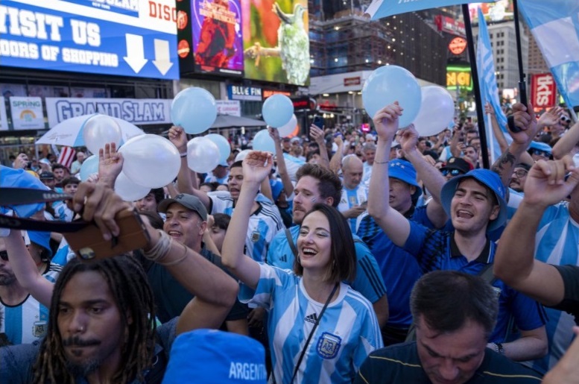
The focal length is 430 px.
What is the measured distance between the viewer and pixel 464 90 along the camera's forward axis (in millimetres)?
54094

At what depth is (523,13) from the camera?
3590 millimetres

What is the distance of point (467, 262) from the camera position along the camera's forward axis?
7.64ft

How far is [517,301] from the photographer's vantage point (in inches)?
82.2

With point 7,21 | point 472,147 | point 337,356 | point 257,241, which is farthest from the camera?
point 7,21

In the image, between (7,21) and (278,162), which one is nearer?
(278,162)

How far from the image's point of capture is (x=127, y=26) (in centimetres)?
1997

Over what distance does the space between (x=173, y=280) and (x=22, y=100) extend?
14.8 m

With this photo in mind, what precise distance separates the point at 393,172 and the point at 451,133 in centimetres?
1175

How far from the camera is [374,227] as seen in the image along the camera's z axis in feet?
10.5

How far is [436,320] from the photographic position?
4.66 ft

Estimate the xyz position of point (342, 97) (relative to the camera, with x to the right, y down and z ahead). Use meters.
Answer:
(6.89, -12.33, 55.47)

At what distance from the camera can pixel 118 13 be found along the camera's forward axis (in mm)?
19625

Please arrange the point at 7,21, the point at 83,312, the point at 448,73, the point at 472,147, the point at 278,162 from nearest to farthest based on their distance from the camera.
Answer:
the point at 83,312 → the point at 278,162 → the point at 472,147 → the point at 7,21 → the point at 448,73

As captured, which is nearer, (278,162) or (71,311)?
(71,311)

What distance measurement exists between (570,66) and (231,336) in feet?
12.0

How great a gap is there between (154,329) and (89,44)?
19833mm

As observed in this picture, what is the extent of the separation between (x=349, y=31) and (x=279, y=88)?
76.2ft

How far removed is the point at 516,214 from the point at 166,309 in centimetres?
194

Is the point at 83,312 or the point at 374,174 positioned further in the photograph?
the point at 374,174

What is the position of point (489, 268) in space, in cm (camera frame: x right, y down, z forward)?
(102, 39, 216)

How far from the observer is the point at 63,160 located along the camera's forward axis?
9.35 meters

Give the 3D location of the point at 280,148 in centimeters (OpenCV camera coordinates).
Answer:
(-11, -52, 507)
